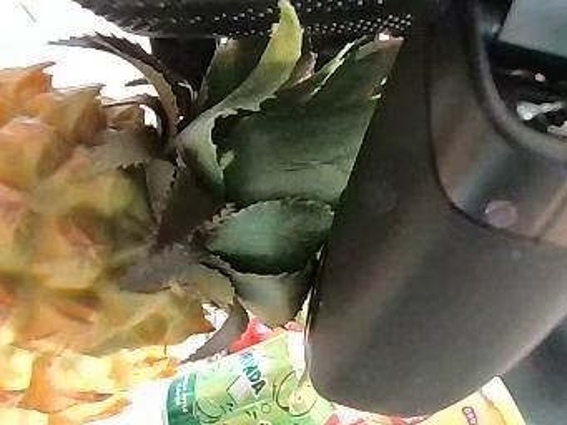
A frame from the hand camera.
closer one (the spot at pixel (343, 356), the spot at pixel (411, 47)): the spot at pixel (411, 47)
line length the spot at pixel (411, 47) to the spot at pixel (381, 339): 4cm
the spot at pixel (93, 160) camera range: 9cm
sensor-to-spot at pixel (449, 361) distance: 7cm
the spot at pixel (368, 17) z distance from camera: 7cm
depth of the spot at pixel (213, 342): 10cm
